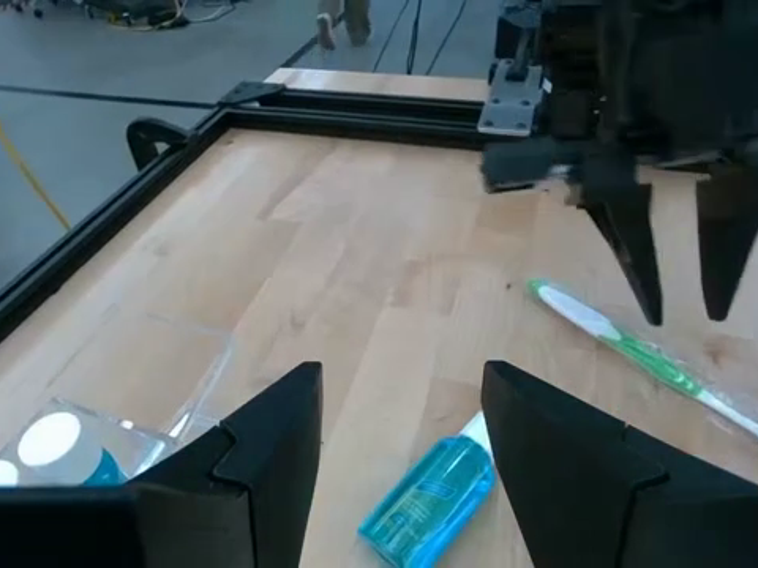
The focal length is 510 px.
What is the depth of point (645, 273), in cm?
24.2
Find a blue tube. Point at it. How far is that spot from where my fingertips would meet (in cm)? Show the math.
Where the fingertips would meet: pixel (400, 378), depth ≈ 11.0 cm
Blue tube: pixel (431, 493), depth ≈ 23.8 cm
Ahead = object depth − fingertip depth = 23.8 − 11.0 = 12.8 cm
Right of the fingertips ≈ 2.7 cm
Down from the fingertips ≈ 7.6 cm
Straight-line distance = √(ahead² + right² + down²) = √(12.8² + 2.7² + 7.6²) = 15.1 cm
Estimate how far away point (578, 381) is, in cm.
29.9
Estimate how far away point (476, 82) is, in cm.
60.1
